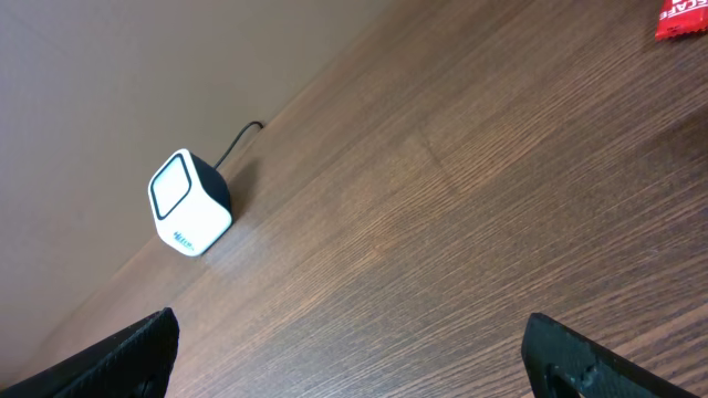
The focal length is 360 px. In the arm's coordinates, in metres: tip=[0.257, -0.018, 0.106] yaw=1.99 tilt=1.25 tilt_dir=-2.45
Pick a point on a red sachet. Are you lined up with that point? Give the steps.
Red sachet: at (675, 27)
Where the gripper would land if lowered straight down: below the image
Gap right in the image ~ 0.151 m
Gap up in the image ~ 0.180 m
Image right, in the arm's axes = (cos(yaw), sin(yaw)) = (cos(1.99), sin(1.99)) = (-0.407, 0.913)
Image up, in the arm's axes = (-sin(yaw), cos(yaw)) = (-0.913, -0.407)
Move = gap right * image right + gap up * image up = 0.151 * (-0.407, 0.913) + 0.180 * (-0.913, -0.407) = (-0.226, 0.065) m
New position = tip + move = (0.257, -0.018) + (-0.226, 0.065) = (0.031, 0.047) m
Distance to move = sqrt((-0.226)**2 + 0.065**2) = 0.235 m
Lined up (within 0.02 m)? 0.235 >= 0.02, so no
